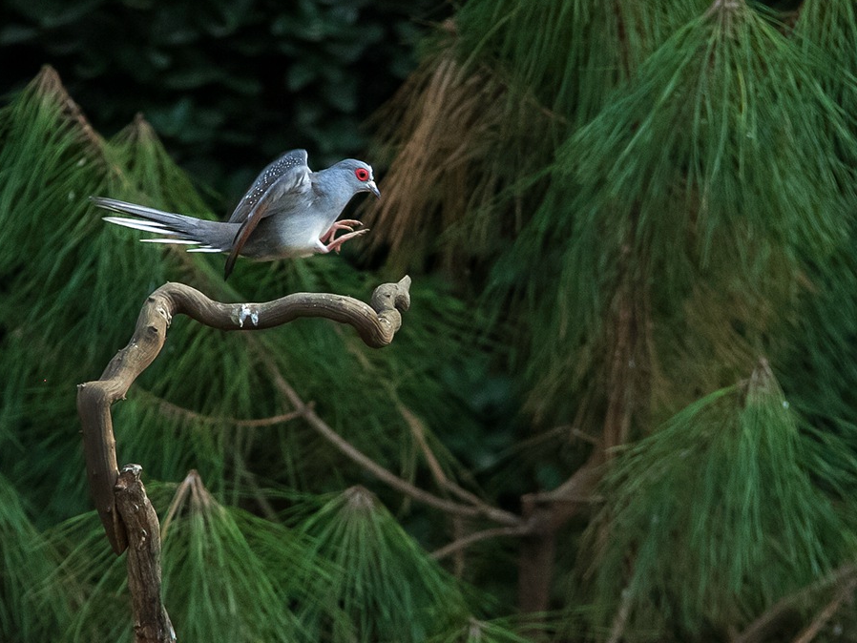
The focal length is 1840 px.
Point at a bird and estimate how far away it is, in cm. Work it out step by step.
Location: (265, 214)
Opposite edges: (106, 220), (379, 197)
Size in the image = √((379 - 106)² + (220 - 197)²) = 274 px
Physical size ≈ 19.7 cm
Depth = focal length × physical size / size in the image = 1840 × 19.7 / 274 = 132.3 cm
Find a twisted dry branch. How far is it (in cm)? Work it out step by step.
Location: (217, 318)
Opposite edges: (85, 429), (407, 277)
Size in the image = √((407 - 85)² + (429 - 277)²) = 356 px
Physical size ≈ 22.9 cm
Depth = focal length × physical size / size in the image = 1840 × 22.9 / 356 = 118.4 cm
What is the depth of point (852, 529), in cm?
167.8
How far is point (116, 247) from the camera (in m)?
1.702
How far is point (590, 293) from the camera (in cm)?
168.6
